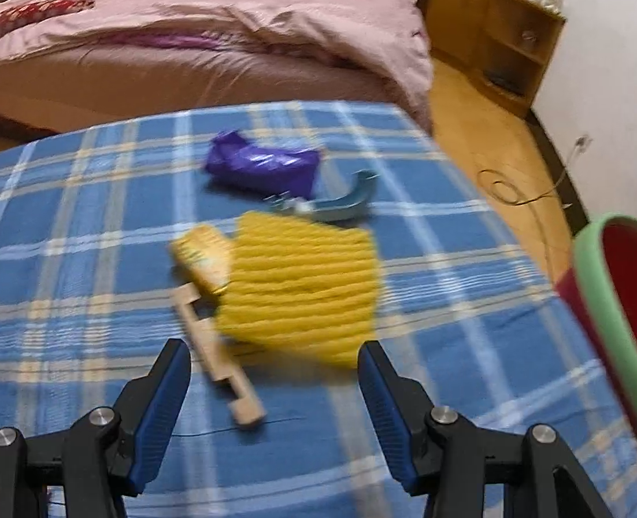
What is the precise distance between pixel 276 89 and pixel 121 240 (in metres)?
0.627

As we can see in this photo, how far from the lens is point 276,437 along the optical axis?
0.137 metres

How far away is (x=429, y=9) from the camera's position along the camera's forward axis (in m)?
2.228

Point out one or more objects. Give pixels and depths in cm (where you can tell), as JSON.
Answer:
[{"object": "purple bag", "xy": [263, 165], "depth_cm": 22.2}, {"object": "cable", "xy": [526, 200]}, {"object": "yellow knitted cloth", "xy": [306, 289], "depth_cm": 16.6}, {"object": "blue plaid table", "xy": [52, 278], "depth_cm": 16.3}]

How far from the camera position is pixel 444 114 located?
173.5 cm

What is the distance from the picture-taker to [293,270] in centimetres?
16.6

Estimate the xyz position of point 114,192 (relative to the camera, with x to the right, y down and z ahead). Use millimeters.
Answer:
(-141, -46, 214)

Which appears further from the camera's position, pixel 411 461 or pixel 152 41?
pixel 152 41

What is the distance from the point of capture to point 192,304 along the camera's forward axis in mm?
165

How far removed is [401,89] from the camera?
2.122ft

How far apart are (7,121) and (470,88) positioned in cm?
273.8

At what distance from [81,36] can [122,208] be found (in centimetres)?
96.9

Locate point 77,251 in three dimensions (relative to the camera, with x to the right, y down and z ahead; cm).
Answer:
(-14.3, -0.4, 17.8)

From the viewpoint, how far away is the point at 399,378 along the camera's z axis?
3.79 inches

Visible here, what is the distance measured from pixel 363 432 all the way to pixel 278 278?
80 millimetres

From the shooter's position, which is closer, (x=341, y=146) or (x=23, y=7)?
(x=341, y=146)

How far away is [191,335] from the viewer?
0.154 m
